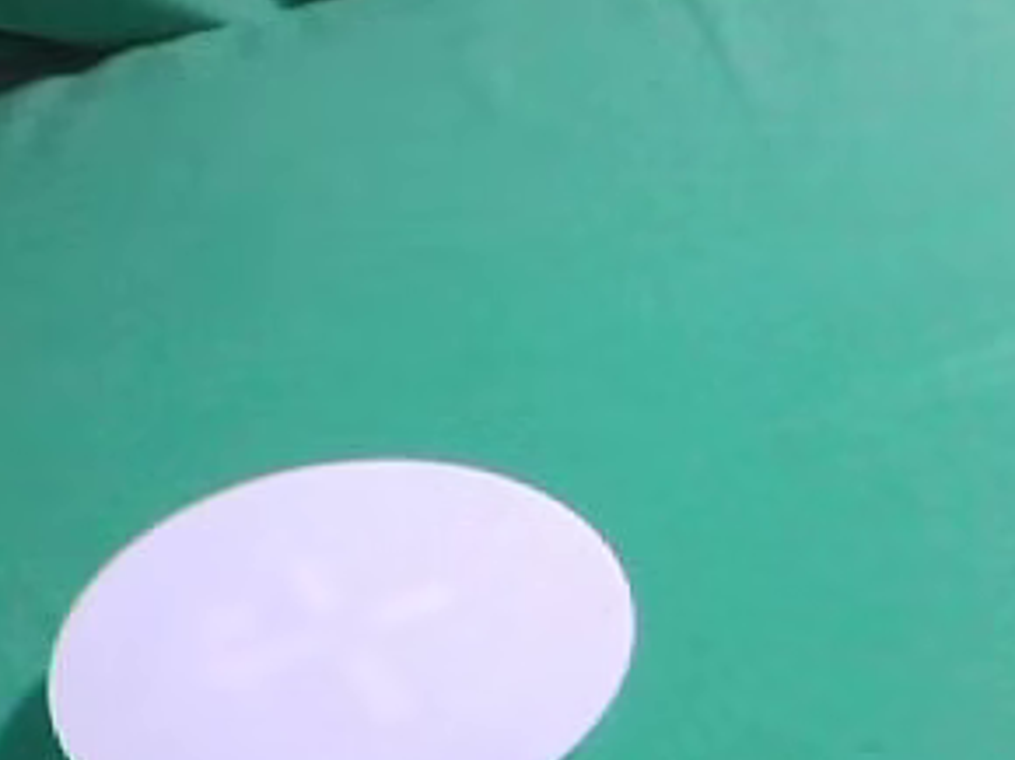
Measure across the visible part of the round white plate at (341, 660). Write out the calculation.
Real size ~ 11.6 cm
Edges: (52, 698), (630, 615)
Size in pixels = sqrt((630 - 52)**2 + (698 - 615)**2) = 584 px
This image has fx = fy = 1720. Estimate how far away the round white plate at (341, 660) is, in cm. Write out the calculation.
Distance from the camera = focal length * real size / size in pixels = 1720 * 11.6 / 584 = 34.2 cm
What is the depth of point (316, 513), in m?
0.381
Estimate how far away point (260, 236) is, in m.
0.522
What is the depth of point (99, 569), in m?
0.399
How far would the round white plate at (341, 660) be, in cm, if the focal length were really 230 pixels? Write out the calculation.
Distance from the camera = focal length * real size / size in pixels = 230 * 11.6 / 584 = 4.6 cm
